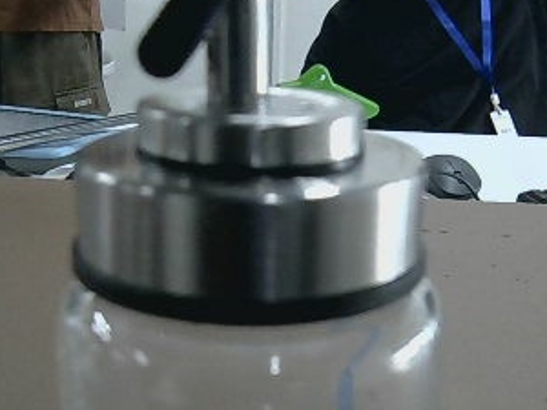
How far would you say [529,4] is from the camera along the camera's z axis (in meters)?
1.572

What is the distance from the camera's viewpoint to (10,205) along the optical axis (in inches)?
24.69

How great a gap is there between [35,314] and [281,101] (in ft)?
0.756

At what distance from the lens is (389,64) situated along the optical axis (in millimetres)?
1530

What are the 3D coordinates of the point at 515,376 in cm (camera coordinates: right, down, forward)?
(11.6, 8.2, 39.9)

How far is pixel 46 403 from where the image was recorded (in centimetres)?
36.8

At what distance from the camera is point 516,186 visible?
1.056 m

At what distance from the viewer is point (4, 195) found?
651 mm

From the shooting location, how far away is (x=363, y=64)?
5.058 feet

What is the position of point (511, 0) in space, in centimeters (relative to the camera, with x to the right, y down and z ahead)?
(43.5, -37.2, 156.4)

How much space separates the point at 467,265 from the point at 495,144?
0.771 meters

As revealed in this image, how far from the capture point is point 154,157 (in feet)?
0.892

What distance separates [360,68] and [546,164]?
476 mm

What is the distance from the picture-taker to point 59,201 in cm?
63.9

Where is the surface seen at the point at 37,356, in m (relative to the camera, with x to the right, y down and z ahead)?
(-0.115, 0.074, 0.408)
